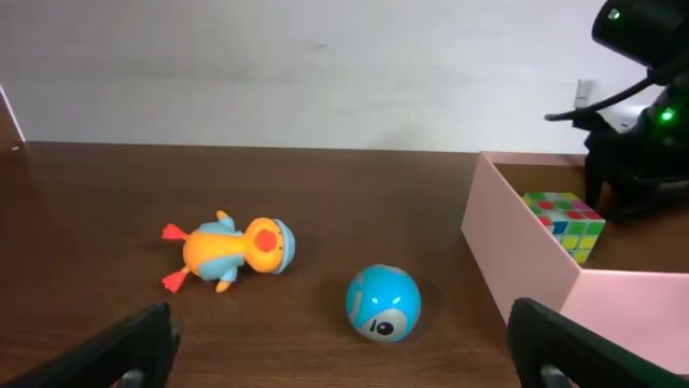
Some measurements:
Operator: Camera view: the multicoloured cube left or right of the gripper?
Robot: right
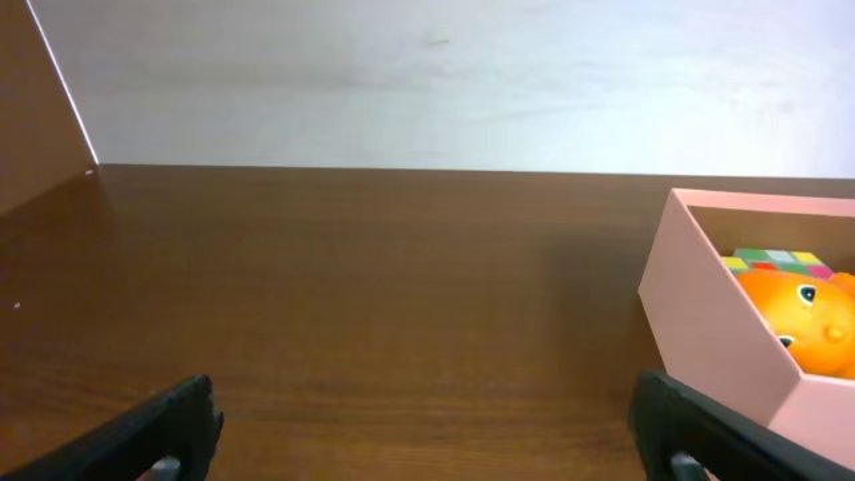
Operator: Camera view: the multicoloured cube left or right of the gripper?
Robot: right
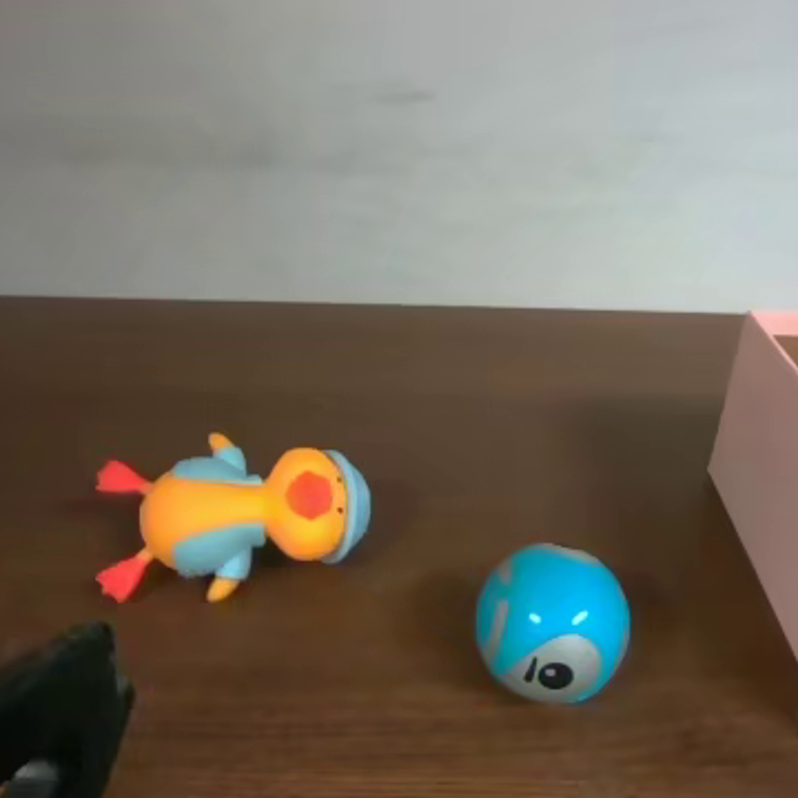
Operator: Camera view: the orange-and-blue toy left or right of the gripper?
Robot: left
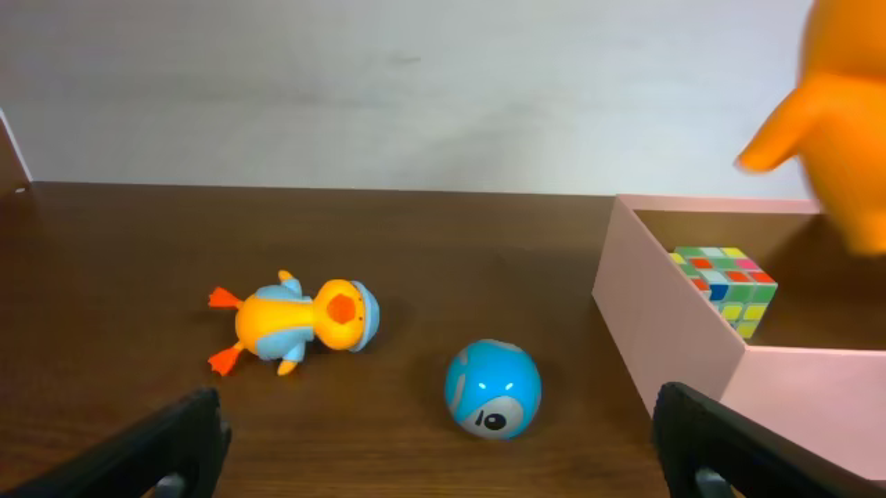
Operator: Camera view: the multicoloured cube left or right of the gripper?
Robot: right
